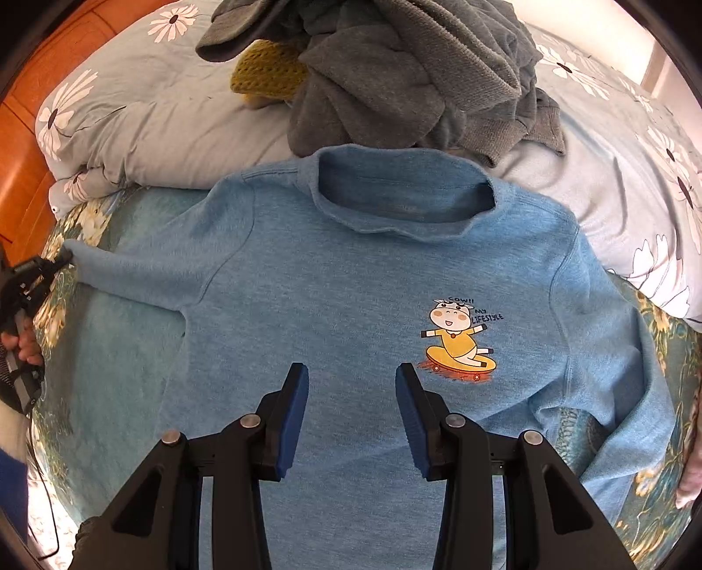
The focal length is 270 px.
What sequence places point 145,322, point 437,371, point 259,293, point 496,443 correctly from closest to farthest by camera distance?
point 496,443, point 437,371, point 259,293, point 145,322

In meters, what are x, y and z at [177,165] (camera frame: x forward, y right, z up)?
(0.268, -0.224, 0.176)

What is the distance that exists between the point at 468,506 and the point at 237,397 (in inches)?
6.86

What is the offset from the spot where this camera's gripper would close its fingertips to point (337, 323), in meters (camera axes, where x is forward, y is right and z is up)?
(0.056, -0.010, 0.021)

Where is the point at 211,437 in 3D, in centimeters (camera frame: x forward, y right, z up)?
(7.2, -4.5, -4.4)

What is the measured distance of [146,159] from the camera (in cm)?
27.2

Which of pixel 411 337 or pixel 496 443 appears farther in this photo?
pixel 411 337

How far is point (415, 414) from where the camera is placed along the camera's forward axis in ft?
0.27

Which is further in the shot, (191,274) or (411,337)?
(191,274)

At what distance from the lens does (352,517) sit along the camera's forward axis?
0.13 m

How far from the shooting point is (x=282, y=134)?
243 millimetres

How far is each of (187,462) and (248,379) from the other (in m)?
0.13

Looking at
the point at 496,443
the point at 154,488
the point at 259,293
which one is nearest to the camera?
the point at 154,488

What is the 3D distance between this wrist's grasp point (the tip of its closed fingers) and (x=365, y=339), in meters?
0.05

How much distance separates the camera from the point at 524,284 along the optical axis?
170 mm

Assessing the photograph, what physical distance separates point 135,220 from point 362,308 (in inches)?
15.39

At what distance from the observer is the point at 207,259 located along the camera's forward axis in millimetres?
230

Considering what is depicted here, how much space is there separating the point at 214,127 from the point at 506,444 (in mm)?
394

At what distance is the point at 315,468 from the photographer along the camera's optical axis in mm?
145

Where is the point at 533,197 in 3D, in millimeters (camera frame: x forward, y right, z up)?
(159, 138, 78)

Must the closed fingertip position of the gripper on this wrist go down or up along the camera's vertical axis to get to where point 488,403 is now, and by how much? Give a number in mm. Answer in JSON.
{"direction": "down", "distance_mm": 23}

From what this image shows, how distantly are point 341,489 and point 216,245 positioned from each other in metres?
0.23

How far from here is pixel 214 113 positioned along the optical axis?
0.27 metres

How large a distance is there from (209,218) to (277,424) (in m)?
0.24

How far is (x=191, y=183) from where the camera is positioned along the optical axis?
0.925 ft

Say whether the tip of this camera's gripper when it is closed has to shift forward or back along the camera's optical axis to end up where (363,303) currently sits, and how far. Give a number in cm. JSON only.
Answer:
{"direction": "forward", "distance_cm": 5.8}

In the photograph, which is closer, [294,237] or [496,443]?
[496,443]
